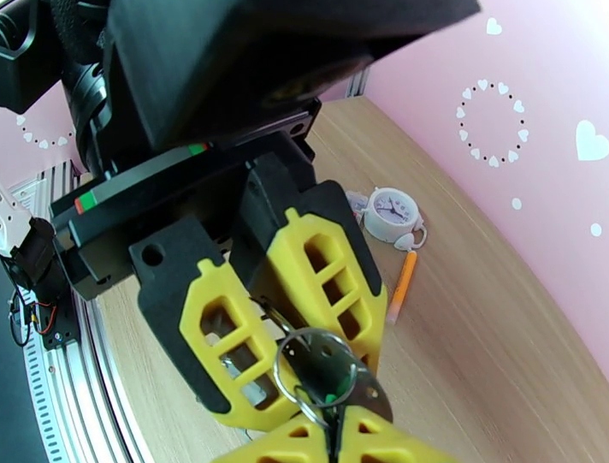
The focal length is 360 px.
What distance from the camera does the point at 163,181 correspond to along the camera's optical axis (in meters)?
0.089

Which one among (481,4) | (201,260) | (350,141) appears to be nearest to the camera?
(201,260)

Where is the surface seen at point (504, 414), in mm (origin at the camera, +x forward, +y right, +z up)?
(409, 287, -266)

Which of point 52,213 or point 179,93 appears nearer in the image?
point 179,93

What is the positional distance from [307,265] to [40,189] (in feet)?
2.460

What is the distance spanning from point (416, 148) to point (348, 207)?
0.720 metres

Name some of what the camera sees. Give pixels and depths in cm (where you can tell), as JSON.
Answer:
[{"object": "small white clock", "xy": [392, 211], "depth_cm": 58.8}, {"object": "thin metal ring", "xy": [314, 375]}, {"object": "orange pen", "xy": [401, 286], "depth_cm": 52.2}, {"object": "green-tagged key", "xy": [338, 389], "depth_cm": 9.5}]

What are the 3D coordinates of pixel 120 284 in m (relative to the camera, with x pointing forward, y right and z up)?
(0.484, -0.280, -0.076)

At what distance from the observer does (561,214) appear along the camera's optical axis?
50.4 cm

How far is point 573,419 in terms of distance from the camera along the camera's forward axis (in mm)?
396

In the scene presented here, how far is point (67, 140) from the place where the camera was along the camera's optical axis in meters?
0.616

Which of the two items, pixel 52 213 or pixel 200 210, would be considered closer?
pixel 52 213

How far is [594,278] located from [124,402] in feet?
2.496

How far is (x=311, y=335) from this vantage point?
0.095 metres

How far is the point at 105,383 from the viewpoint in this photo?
0.391 metres

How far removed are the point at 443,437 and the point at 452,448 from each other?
0.022m

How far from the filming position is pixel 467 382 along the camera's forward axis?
44.2 centimetres

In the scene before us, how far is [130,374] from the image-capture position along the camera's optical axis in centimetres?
40.4
